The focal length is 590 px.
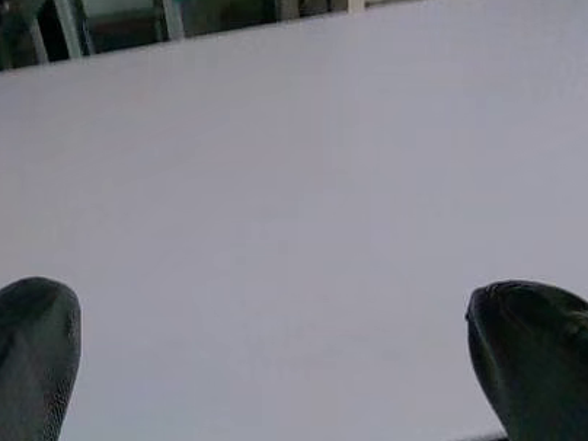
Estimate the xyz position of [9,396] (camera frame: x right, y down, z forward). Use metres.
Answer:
(-0.035, 0.022, 0.068)

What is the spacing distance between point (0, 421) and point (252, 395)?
16.6cm

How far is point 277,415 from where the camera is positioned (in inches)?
8.48

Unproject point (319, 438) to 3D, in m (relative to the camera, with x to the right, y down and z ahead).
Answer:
(0.009, 0.077, 0.205)

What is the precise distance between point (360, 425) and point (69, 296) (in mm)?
143

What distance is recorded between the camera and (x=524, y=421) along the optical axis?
89 mm

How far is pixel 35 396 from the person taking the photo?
0.077m

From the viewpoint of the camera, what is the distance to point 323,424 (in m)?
0.210

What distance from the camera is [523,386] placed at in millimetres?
89

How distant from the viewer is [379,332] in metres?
0.248

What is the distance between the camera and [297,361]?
9.36 inches

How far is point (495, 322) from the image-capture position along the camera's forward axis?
0.097 metres

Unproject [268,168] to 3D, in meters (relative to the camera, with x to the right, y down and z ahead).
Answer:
(-0.018, -0.035, 0.404)

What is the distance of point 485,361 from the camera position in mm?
101
